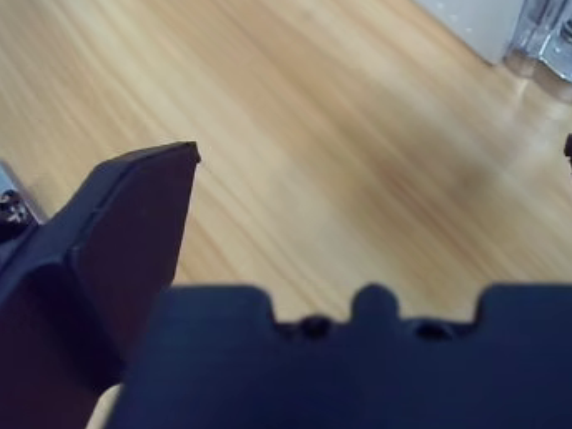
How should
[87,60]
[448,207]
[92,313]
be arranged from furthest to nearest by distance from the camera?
[87,60], [448,207], [92,313]

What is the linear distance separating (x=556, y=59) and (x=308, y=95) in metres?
0.150

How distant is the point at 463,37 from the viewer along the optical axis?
288mm

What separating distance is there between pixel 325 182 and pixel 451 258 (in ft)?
0.291

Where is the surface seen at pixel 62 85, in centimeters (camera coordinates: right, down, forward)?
(-15.2, -9.0, 36.5)

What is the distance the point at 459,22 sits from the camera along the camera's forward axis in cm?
27.5

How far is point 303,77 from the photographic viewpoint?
0.318 metres

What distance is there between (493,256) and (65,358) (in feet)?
0.781

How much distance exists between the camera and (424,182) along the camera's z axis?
0.942 ft

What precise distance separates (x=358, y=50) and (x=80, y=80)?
0.193 metres

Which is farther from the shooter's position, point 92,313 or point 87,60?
point 87,60

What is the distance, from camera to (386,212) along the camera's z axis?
0.954 feet

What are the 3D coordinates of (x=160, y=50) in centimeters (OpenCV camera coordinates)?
(-8.5, -11.2, 34.9)

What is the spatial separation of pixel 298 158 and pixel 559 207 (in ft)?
0.521

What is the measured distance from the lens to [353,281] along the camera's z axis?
291mm

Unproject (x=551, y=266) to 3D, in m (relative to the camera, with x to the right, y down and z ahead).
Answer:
(0.148, 0.030, 0.261)

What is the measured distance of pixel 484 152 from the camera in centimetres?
27.9

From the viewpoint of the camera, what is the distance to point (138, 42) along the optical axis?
354 millimetres

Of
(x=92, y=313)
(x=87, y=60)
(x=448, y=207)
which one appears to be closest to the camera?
(x=92, y=313)

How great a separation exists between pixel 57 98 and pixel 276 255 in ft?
0.629

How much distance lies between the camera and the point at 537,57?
0.250 meters

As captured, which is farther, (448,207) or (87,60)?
(87,60)
